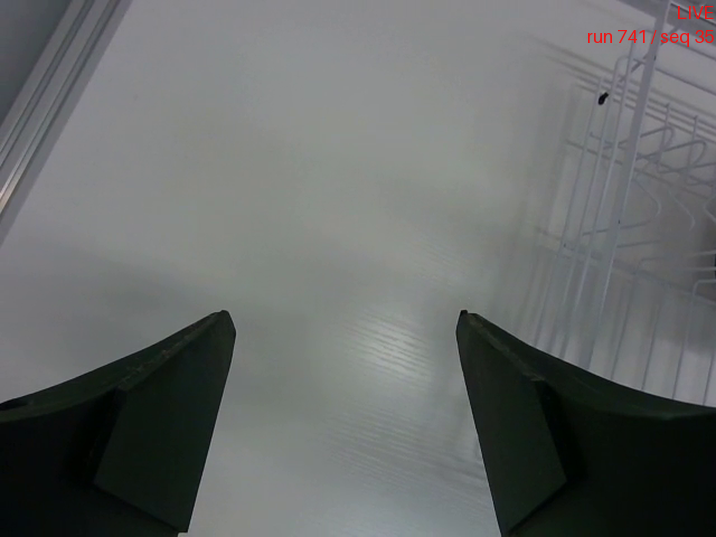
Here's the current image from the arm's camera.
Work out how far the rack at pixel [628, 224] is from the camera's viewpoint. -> Approximately 414 millimetres
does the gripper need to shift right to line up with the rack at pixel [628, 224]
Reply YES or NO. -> YES
